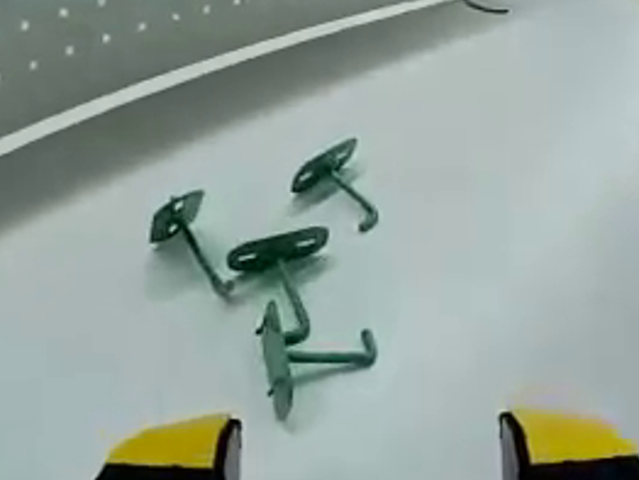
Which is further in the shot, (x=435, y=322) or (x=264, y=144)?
(x=264, y=144)

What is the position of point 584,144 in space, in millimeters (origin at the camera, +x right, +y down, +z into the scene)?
(176, -60, 306)

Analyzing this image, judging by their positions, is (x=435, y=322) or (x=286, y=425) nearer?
(x=286, y=425)

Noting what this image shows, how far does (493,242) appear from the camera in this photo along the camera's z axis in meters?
0.241

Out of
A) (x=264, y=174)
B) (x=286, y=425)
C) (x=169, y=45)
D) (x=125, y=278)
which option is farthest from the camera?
(x=169, y=45)

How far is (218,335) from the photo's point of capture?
0.200 meters

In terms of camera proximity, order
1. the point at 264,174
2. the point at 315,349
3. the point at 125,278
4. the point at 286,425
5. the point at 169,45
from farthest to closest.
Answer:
the point at 169,45, the point at 264,174, the point at 125,278, the point at 315,349, the point at 286,425

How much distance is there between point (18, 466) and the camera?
0.495ft

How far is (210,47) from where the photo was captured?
1.152ft

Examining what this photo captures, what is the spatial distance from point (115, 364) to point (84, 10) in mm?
213

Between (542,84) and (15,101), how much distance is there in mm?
382

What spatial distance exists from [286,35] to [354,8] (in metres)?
0.070

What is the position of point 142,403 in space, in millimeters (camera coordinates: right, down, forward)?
(-65, 61, 177)

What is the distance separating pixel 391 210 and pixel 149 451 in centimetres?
18.7

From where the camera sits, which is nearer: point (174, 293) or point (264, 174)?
point (174, 293)

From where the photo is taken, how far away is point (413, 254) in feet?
0.770

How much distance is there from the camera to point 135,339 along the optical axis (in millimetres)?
196

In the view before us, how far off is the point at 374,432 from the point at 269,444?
0.119 feet

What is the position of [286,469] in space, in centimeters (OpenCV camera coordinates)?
(-1.2, 7.7, 16.2)

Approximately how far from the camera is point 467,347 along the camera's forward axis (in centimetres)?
19.8

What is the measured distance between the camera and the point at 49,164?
0.905 feet

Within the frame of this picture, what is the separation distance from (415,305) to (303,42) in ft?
0.903

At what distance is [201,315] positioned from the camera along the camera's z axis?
207mm
